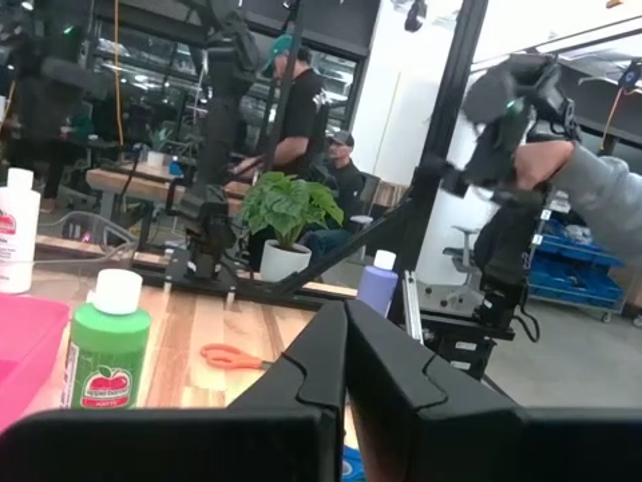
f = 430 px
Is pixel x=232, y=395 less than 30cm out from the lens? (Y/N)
N

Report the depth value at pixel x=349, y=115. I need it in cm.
427.2cm

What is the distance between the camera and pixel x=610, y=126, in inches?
177.2in

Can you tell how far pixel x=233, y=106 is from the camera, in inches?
27.4in

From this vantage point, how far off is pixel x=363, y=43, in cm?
415.3cm

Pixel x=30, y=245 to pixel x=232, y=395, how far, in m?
0.357m

